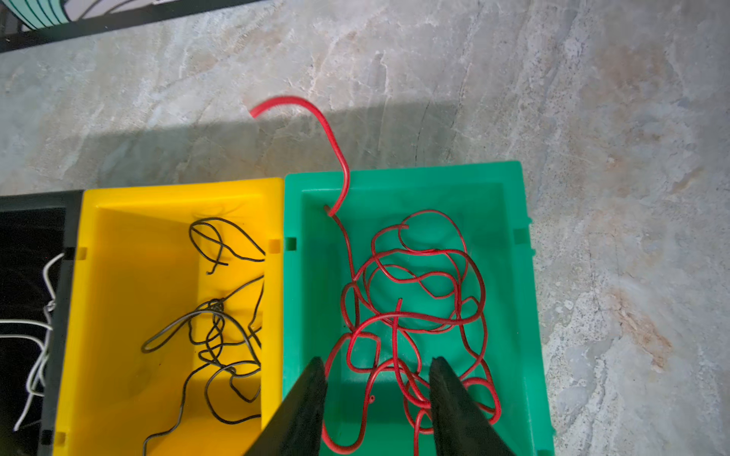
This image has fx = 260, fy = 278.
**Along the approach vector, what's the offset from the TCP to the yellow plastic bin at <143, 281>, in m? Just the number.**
0.079

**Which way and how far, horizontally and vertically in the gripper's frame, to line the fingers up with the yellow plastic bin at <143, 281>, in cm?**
left: 15.7, down: 2.3

